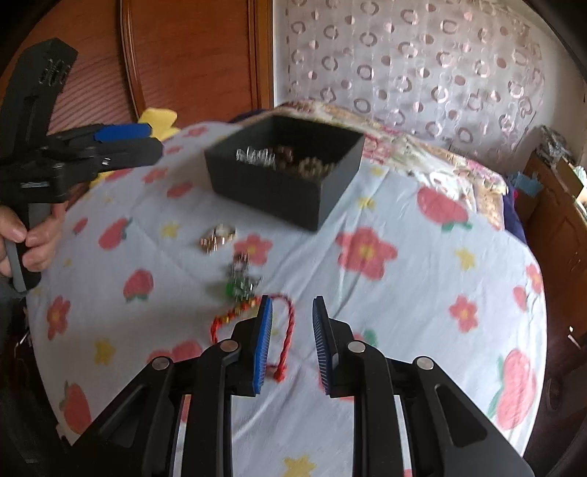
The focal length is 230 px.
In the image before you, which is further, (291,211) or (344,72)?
(344,72)

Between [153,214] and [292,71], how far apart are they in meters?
2.19

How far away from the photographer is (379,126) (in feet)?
3.56

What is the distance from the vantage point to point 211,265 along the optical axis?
0.590 feet

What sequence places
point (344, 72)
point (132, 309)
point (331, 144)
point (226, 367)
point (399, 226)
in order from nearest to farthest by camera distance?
1. point (226, 367)
2. point (132, 309)
3. point (399, 226)
4. point (331, 144)
5. point (344, 72)

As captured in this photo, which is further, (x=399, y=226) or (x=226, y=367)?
(x=399, y=226)

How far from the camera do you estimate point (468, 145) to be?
1315 millimetres

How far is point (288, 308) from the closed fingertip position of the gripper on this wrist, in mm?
28

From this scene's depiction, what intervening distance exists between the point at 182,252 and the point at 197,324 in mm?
72

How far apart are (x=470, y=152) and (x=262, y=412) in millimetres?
2159

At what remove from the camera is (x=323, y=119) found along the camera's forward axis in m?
1.04

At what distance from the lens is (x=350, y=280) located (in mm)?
171

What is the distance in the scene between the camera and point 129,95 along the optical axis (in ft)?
1.75

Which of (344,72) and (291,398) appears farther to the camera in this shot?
(344,72)

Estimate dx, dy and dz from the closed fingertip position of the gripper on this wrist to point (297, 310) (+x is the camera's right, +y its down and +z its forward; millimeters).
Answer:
(2, 8, 26)

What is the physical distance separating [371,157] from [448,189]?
1.128 ft

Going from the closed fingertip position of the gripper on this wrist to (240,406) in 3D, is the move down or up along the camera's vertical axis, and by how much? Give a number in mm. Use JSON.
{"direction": "down", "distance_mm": 62}

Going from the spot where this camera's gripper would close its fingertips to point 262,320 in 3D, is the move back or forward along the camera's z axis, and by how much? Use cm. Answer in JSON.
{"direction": "back", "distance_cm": 3.6}

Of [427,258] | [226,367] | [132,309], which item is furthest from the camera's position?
[427,258]

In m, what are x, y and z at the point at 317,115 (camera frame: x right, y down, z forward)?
(0.134, -0.704, 1.052)

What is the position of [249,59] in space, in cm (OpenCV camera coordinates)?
(-23.7, -102.6, 89.8)

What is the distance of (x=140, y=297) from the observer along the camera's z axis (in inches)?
6.19

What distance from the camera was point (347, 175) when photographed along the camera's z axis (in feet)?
0.70

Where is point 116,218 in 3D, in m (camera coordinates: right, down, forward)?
(-0.225, -0.037, 0.221)

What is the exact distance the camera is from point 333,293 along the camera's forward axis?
0.538ft

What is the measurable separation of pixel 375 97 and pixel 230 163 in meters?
1.94

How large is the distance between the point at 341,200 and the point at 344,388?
196 millimetres
